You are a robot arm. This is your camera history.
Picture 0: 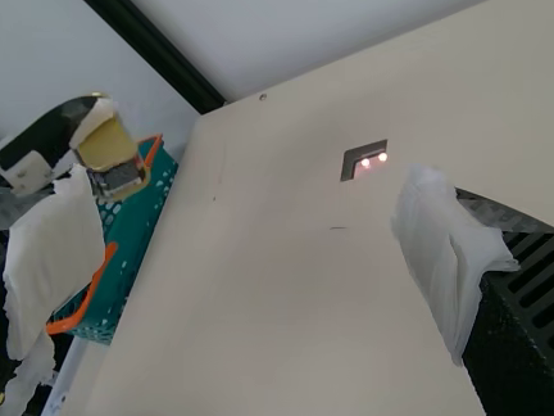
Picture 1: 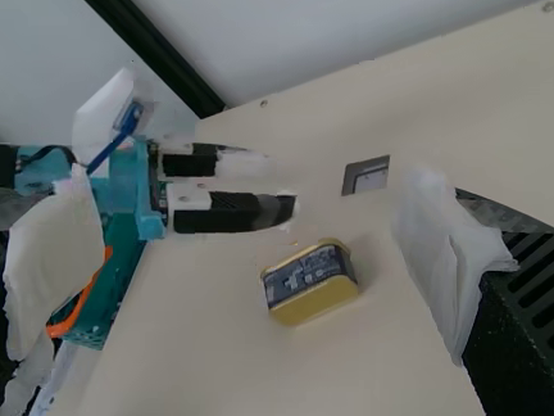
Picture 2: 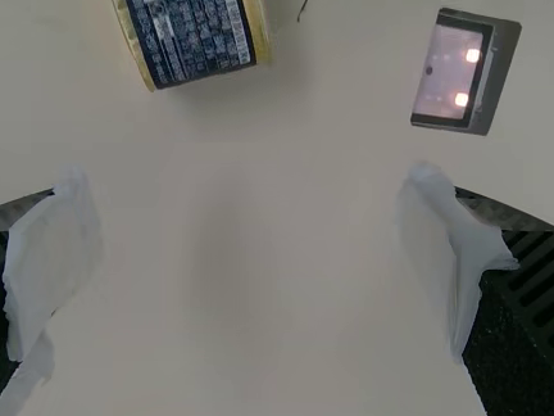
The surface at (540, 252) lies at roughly 9 centimetres from the camera.
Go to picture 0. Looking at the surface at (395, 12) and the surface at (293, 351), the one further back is the surface at (395, 12).
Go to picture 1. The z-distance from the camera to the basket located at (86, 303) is 76 centimetres.
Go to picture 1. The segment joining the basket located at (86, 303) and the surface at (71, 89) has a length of 50 centimetres.
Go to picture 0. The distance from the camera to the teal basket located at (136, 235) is 82 centimetres.
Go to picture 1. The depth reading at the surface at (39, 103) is 111 centimetres.
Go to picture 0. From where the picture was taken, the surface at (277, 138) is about 77 centimetres away.
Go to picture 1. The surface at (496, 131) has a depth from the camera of 54 centimetres.
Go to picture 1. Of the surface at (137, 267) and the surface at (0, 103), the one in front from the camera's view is the surface at (137, 267).
